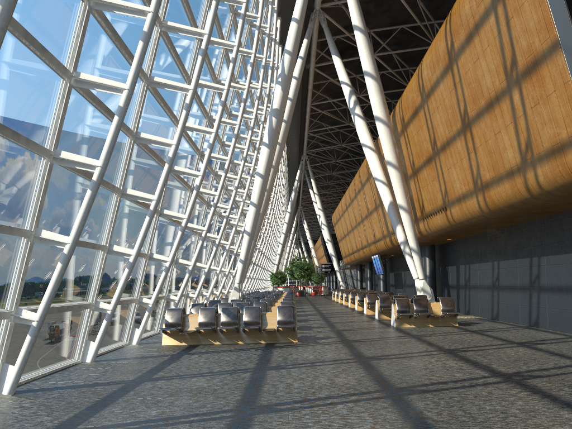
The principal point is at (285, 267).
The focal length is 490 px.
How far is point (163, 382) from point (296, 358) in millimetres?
2844

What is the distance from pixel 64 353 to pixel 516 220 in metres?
12.0

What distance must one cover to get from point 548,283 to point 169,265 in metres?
9.97

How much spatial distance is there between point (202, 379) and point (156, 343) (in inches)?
207

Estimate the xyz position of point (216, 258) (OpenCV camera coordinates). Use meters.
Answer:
(-3.19, -0.44, 22.57)

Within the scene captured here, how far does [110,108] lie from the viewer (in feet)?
27.4

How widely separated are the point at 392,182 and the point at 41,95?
14540mm

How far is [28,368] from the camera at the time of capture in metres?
7.59

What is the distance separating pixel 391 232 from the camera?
959 inches

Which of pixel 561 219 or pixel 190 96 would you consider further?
pixel 561 219

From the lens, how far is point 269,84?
20373 mm

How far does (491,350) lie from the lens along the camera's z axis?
31.7ft

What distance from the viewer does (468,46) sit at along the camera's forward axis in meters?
11.3

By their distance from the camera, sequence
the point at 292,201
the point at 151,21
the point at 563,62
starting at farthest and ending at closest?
the point at 292,201 > the point at 563,62 > the point at 151,21

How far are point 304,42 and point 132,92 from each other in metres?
18.7

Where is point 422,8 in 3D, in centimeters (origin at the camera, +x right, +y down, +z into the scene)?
(772, -1471, 2793)

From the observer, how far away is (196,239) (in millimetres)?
17404

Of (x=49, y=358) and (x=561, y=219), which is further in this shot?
(x=561, y=219)

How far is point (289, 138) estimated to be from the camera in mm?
42941

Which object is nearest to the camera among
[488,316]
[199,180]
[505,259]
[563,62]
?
[563,62]

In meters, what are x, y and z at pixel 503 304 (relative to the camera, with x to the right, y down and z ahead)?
(7.10, 1.20, 16.11)

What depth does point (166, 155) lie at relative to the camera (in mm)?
11902
